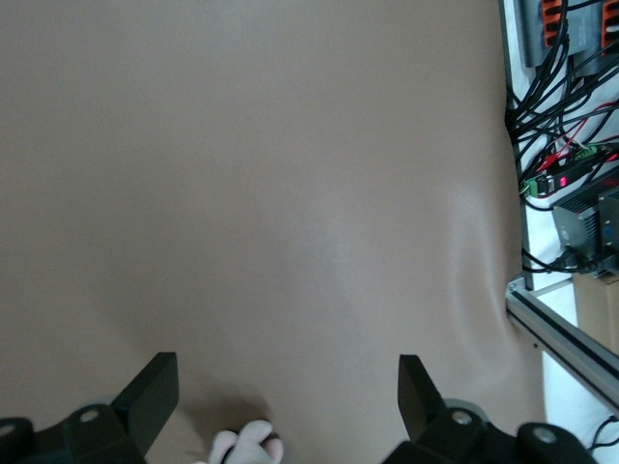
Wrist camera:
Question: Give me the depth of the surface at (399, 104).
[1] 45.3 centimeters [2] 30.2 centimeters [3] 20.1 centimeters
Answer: 1

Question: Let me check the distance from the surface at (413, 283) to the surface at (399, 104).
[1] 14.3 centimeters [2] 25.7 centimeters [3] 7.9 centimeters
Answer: 2

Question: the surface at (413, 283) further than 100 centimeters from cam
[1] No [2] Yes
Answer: 1

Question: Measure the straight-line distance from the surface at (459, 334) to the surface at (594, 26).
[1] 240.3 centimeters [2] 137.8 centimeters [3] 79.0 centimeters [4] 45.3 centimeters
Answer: 4

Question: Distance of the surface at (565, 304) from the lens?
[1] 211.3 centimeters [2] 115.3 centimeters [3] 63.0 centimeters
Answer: 3

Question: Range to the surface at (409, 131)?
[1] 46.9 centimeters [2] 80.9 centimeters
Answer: 1

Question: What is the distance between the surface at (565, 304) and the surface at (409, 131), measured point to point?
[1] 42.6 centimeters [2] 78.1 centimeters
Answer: 1

